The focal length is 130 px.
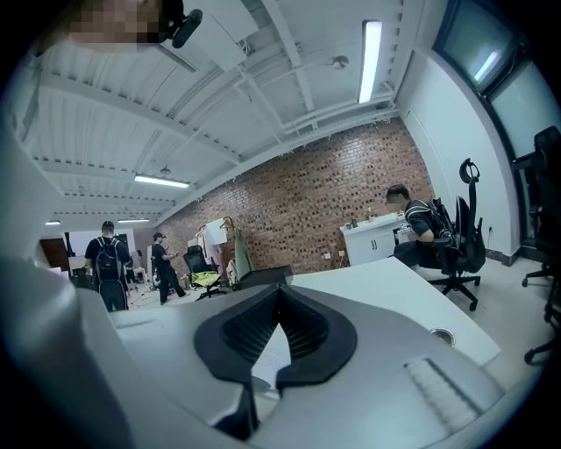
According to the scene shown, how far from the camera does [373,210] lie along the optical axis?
6.064 feet

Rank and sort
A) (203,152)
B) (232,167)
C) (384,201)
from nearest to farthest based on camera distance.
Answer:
(384,201), (203,152), (232,167)

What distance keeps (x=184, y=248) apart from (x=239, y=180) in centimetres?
292.9

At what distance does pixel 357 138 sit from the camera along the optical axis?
6.179 ft

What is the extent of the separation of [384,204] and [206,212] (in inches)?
151.01

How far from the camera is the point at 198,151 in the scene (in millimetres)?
2155

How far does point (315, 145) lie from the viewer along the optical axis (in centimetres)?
215.8

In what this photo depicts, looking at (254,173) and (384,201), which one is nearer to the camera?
(384,201)

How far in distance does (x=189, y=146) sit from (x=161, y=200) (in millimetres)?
2863

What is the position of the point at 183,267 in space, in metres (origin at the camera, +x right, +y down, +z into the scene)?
(-3.247, 1.591, 3.739)

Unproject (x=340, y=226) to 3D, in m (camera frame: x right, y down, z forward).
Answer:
(0.985, 0.099, 2.053)

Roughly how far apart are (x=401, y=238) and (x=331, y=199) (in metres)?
1.175

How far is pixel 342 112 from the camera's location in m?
1.669

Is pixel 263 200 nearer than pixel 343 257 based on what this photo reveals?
No

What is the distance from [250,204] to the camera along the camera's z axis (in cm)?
267.3

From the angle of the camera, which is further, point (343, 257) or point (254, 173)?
point (254, 173)

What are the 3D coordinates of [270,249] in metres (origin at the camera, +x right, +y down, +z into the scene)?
(-0.192, 0.560, 2.526)

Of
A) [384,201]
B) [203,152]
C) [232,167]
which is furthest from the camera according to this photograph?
[232,167]

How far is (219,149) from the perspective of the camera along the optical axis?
219.8 cm

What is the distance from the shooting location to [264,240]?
2.569 metres

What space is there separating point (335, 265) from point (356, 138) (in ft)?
7.258

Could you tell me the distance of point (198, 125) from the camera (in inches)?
63.20

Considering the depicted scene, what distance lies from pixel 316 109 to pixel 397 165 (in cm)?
164.4
